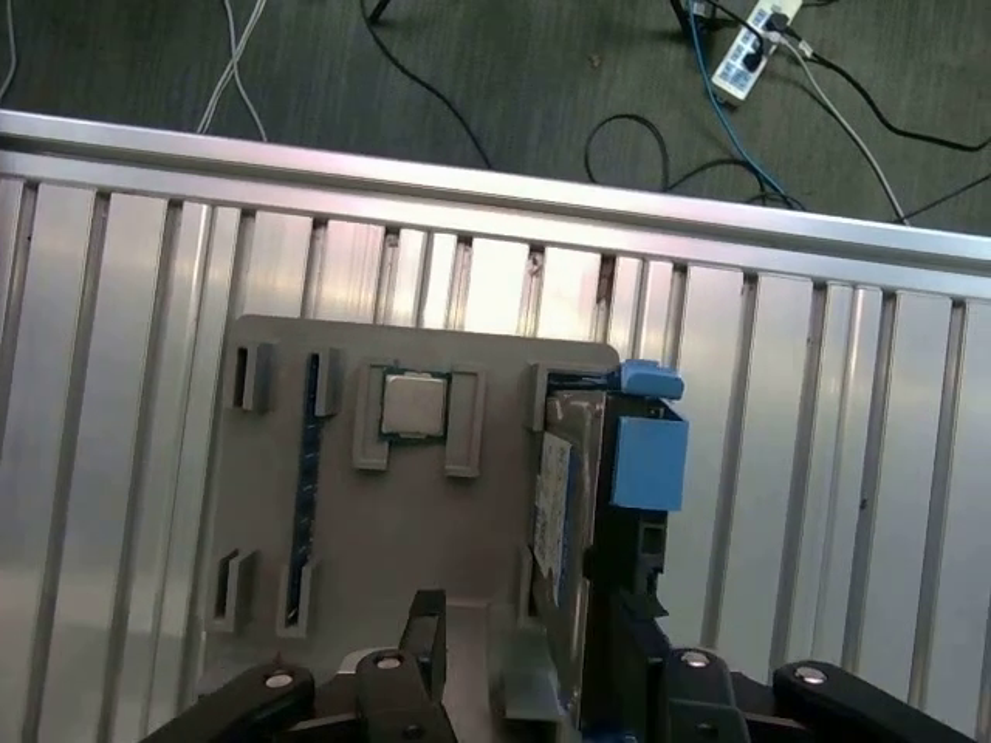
<question>If a robot cleared objects in order of distance from the camera, nearest first, would the blue bracket be cleared before the square chip at pixel column 411, row 404? Return JSON.</question>
<answer>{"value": "yes"}</answer>
<question>The blue bracket lands on which side, left or right, if the image is flipped top-to-bottom? Return JSON.</question>
<answer>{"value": "right"}</answer>
<question>Would an on-camera flash light the blue bracket more strongly than the square chip at pixel column 411, row 404? Return JSON.</question>
<answer>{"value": "yes"}</answer>
<question>If the square chip at pixel column 411, row 404 should be pushed away from the blue bracket, do the fingers go on its left or right side in the camera image? Return JSON.</question>
<answer>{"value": "right"}</answer>
